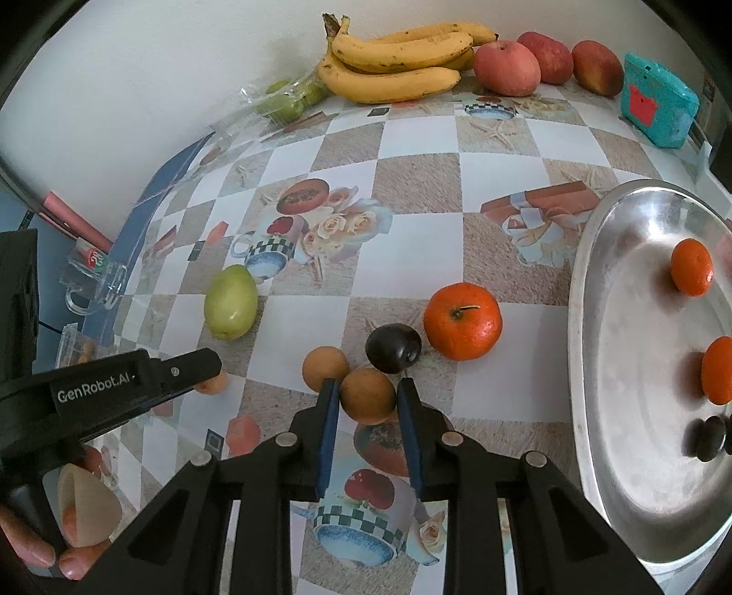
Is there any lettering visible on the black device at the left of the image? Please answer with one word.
Yes
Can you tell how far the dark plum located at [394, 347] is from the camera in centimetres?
12.5
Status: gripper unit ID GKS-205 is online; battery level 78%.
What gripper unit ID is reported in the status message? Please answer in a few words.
Unit ID GKS-205
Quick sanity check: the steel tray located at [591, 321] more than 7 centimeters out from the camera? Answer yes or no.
Yes
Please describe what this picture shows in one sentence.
A black gripper holds a small, round, brownish object above a table with a patterned checked covering, surrounded by various fruits and a round metal tray.
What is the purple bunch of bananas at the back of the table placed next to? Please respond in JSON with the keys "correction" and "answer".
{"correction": "The bananas are yellow, not purple.", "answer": "They are placed next to reddish, round fruit."}
